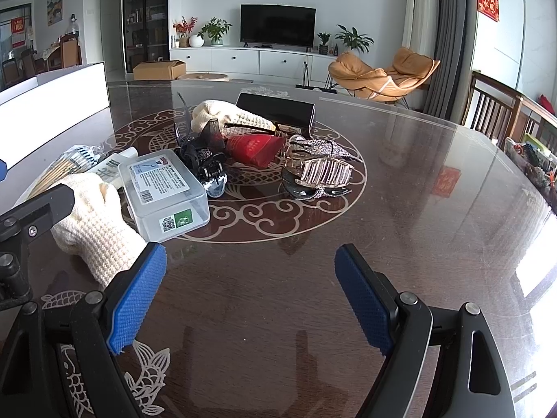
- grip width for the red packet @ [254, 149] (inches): 2.0
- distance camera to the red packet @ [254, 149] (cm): 23.3
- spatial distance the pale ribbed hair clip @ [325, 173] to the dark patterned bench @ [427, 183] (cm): 17.3
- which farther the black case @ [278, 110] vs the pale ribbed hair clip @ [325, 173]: black case
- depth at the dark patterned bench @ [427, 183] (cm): 26.6
